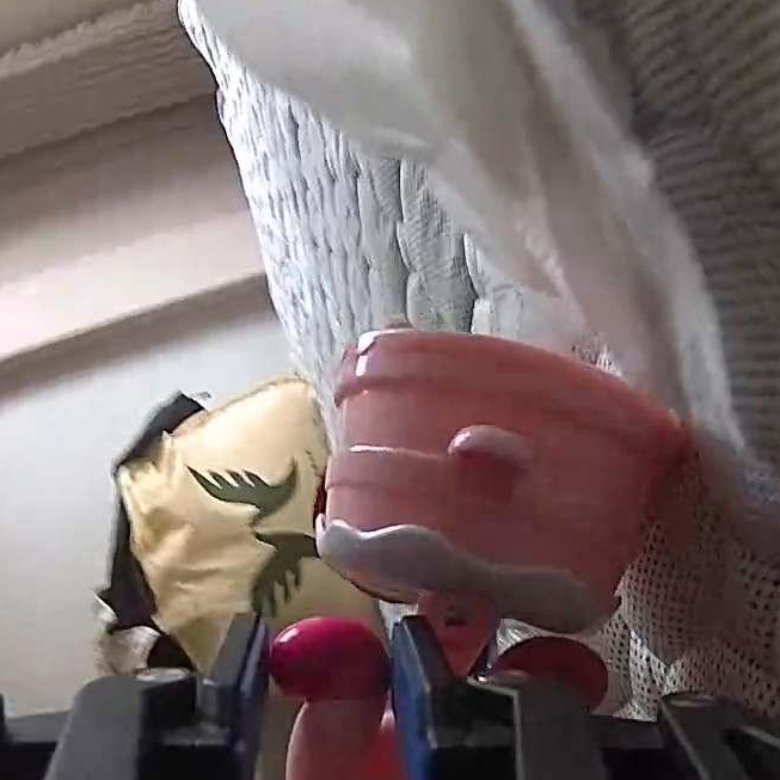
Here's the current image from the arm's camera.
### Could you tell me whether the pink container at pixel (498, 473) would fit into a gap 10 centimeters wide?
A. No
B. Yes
B

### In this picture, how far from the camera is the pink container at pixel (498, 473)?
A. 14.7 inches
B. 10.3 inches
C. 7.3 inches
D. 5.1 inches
D

